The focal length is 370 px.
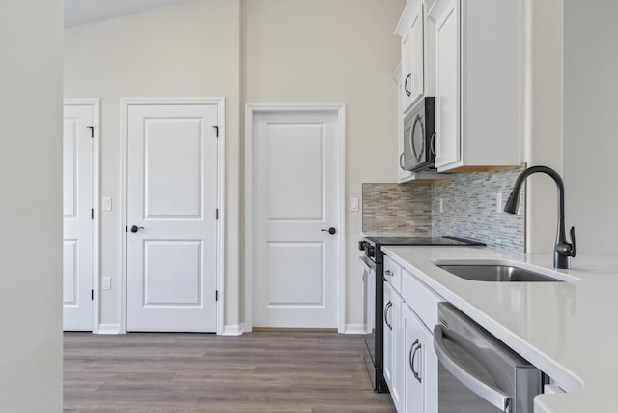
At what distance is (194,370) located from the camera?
2.61m

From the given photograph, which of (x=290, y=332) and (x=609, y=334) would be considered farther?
(x=290, y=332)

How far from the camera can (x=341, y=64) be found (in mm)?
3441

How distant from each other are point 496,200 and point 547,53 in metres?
0.76

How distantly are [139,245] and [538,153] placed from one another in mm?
3157

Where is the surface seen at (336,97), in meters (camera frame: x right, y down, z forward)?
(0.25, -1.00, 3.44)

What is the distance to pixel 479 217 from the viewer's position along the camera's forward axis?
234 centimetres

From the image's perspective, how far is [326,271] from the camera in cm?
349

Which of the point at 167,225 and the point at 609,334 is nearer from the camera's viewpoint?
the point at 609,334

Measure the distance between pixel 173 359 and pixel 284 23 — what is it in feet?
9.85

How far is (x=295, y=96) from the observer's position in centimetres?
344

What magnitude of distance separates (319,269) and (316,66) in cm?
188

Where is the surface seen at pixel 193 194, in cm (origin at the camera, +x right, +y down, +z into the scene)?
(-105, -11, 340)

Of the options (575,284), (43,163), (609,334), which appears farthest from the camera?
(575,284)

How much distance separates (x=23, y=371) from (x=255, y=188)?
2.76 meters

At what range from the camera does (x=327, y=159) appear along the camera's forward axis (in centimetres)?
350

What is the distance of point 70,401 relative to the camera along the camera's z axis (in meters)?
2.21

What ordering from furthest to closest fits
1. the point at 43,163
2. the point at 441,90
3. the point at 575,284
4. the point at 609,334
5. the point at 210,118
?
1. the point at 210,118
2. the point at 441,90
3. the point at 575,284
4. the point at 43,163
5. the point at 609,334

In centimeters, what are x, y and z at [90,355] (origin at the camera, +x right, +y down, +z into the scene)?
(-170, 115, 290)

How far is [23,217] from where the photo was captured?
31.4 inches

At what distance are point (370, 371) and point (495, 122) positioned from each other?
5.57 feet

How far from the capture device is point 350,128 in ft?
11.2
